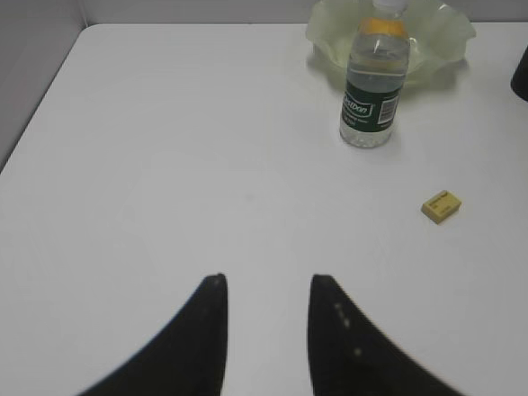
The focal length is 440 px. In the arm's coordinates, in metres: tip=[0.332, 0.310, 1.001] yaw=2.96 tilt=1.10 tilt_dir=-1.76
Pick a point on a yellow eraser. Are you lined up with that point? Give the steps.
Yellow eraser: pixel (443, 204)
Going straight down, the gripper lands: below the image
Error right in the image ≈ 0.181 m
Error up in the image ≈ 0.220 m
Image right, in the arm's axes = (cos(yaw), sin(yaw)) = (cos(2.96), sin(2.96)) = (-0.984, 0.181)
Image up, in the arm's axes = (-sin(yaw), cos(yaw)) = (-0.181, -0.984)
Move = error right · image right + error up · image up = 0.181 · (-0.984, 0.181) + 0.220 · (-0.181, -0.984) = (-0.218, -0.184) m
Target = tip + move = (0.332, 0.310) + (-0.218, -0.184) = (0.114, 0.126) m
Distance to move = √((-0.218)² + (-0.184)²) = 0.285 m
Lined up (within 0.02 m)? 0.285 ≥ 0.02, so no
